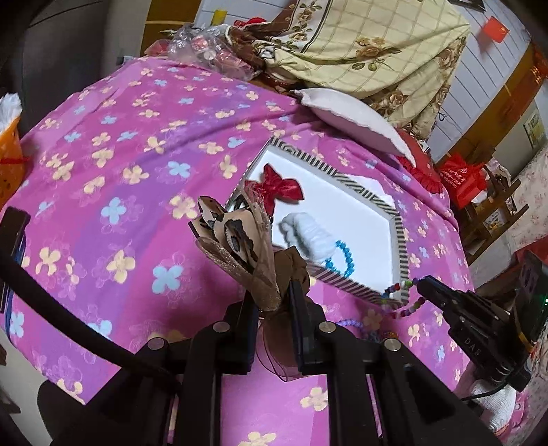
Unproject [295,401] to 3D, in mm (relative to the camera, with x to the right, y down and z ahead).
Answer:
(25, 210, 187)

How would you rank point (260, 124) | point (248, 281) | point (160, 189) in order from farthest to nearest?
1. point (260, 124)
2. point (160, 189)
3. point (248, 281)

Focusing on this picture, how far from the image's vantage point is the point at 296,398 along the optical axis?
0.190 meters

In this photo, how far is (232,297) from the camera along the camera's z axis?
0.787ft

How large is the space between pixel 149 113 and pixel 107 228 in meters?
0.296

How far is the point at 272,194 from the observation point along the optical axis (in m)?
0.323

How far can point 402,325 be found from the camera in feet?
0.997

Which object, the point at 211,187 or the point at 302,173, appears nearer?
the point at 211,187

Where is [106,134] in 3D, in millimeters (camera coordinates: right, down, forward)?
(-325, -176, 295)

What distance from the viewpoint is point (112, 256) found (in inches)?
7.97

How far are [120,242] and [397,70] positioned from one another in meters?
1.095

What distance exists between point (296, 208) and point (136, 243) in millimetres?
252

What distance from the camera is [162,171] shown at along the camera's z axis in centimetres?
29.9

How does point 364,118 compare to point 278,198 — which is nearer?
point 278,198

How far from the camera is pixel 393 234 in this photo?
1.362 feet

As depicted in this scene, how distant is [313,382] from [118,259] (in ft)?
0.907

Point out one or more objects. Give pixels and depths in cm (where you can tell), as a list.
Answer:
- white fluffy scrunchie (306,237): 27.4 cm
- blue bead bracelet (348,258)
- multicoloured bead string (402,297)
- leopard bow (237,247): 10.2 cm
- red bow (280,186): 34.1 cm

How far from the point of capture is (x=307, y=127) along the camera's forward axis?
53.3 centimetres
